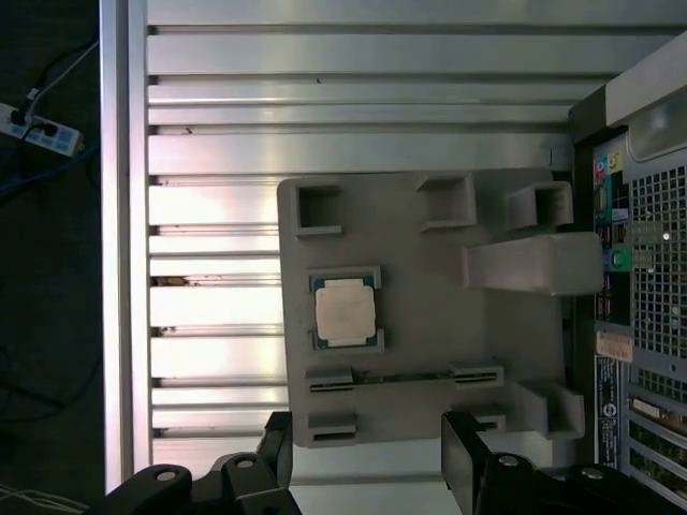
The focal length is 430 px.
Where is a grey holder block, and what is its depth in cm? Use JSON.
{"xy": [542, 203], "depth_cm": 31.2}
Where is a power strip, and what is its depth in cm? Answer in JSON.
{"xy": [66, 142], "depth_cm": 112.9}
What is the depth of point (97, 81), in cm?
114.9
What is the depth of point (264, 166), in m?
0.334
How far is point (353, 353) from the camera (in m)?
0.316
